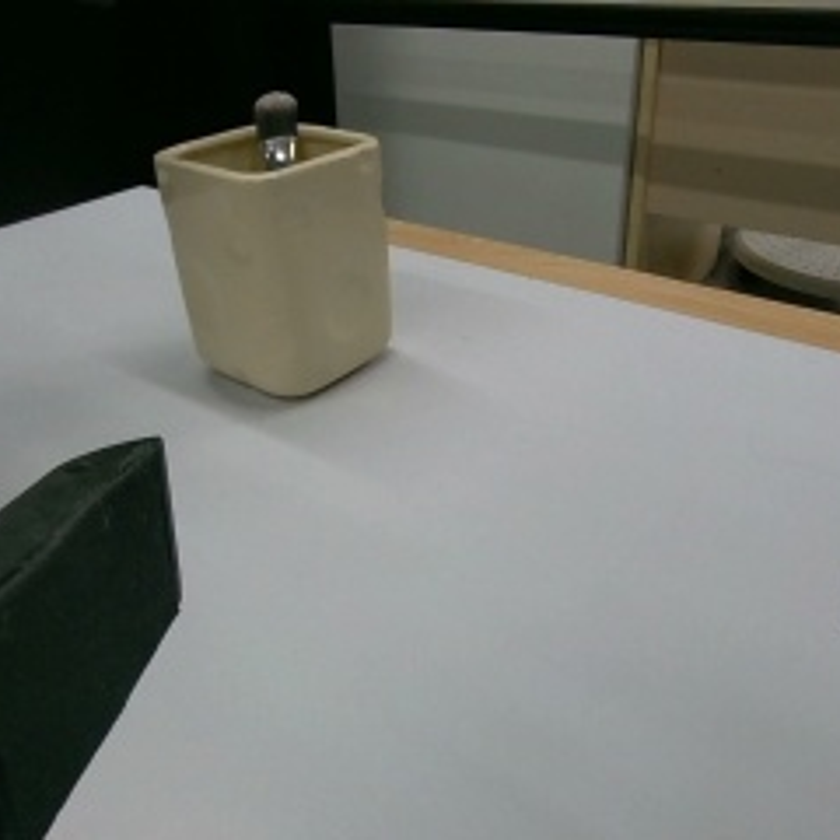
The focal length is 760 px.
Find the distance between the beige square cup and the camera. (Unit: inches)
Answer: approx. 12.1 inches
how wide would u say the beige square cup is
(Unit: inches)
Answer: approx. 3.8 inches
